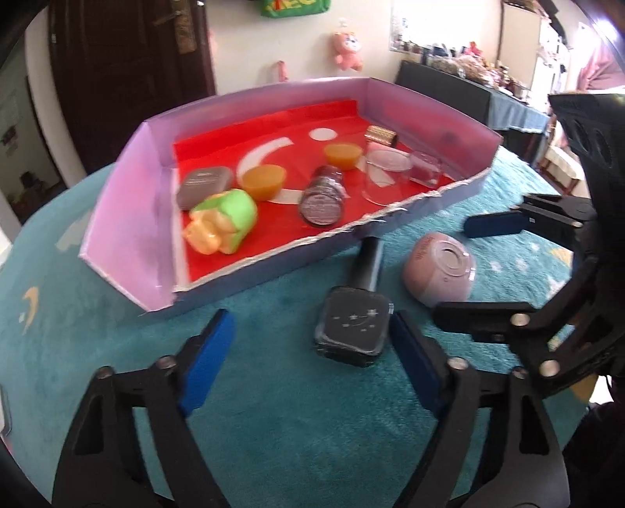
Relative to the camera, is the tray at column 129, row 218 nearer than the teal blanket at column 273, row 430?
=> No
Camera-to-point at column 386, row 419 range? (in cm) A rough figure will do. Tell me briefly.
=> Somewhere near 9cm.
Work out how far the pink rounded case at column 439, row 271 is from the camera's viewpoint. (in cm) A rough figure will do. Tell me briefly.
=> I'd say 12cm.
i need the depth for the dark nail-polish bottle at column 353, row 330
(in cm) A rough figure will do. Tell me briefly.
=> Somewhere near 10cm.
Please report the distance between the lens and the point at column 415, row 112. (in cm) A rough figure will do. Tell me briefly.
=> Estimated at 24cm.
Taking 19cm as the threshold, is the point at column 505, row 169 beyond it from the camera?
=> Yes
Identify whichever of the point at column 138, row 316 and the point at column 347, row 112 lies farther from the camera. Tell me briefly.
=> the point at column 347, row 112
